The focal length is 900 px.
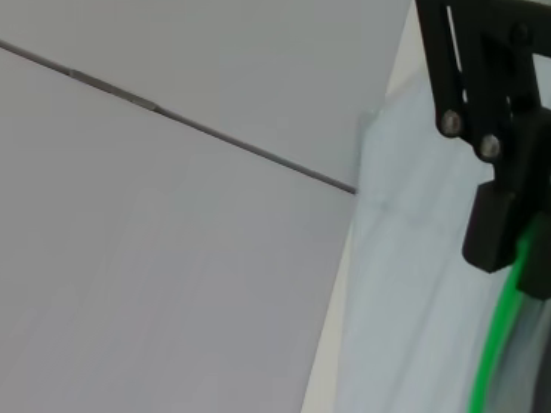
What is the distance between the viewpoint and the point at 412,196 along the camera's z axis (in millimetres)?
404

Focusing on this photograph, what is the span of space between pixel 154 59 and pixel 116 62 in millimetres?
19

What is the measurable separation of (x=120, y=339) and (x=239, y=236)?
0.074 meters

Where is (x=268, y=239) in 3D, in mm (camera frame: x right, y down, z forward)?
(-3, 16, 432)

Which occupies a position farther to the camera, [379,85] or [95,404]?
[379,85]

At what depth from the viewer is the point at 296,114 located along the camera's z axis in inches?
17.61

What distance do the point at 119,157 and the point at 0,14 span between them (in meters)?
0.084

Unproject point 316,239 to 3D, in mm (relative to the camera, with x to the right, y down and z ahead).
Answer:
(20, 16, 441)

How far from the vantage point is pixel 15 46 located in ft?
1.320

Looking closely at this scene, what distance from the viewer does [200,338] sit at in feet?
1.349

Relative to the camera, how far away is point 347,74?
462 millimetres

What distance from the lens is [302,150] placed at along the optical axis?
0.445m

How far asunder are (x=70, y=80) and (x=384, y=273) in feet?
0.547

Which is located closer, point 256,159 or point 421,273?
point 421,273

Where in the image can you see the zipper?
[482, 395]

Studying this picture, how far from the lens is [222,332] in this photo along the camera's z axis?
416 millimetres

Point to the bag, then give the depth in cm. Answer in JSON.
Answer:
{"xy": [397, 351], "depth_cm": 36.9}

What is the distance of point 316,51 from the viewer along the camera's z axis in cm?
45.8
